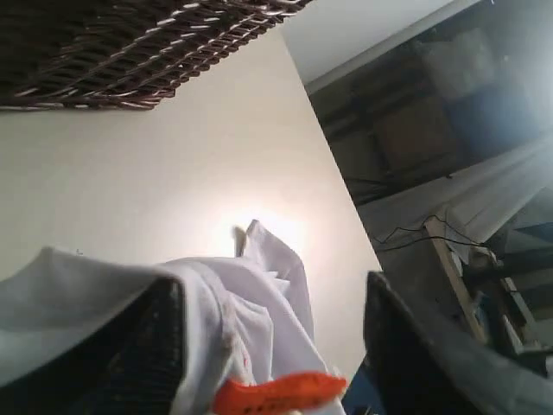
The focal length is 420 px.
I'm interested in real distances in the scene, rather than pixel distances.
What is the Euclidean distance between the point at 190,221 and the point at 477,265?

5.6 ft

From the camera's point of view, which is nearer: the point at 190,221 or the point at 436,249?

the point at 190,221

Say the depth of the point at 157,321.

0.3 ft

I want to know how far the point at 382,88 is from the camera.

8.8 ft

